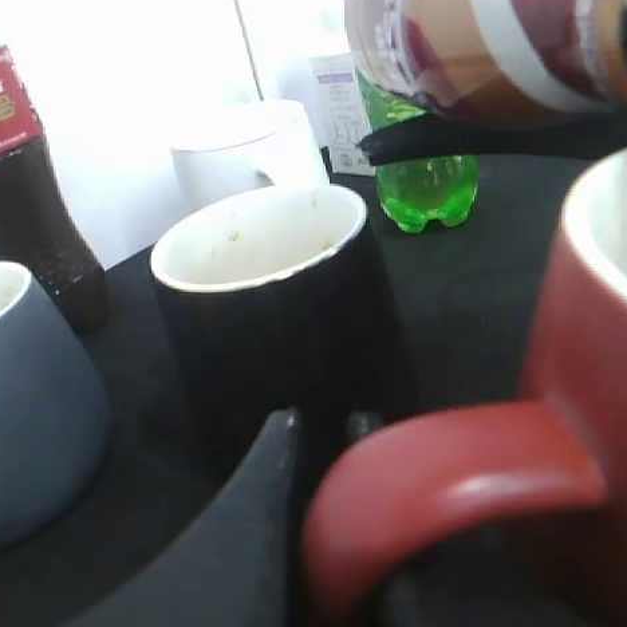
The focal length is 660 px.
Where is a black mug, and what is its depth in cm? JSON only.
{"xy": [276, 302], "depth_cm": 20.0}
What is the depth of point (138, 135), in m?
0.44
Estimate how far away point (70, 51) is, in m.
0.40
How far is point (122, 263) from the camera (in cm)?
44.2
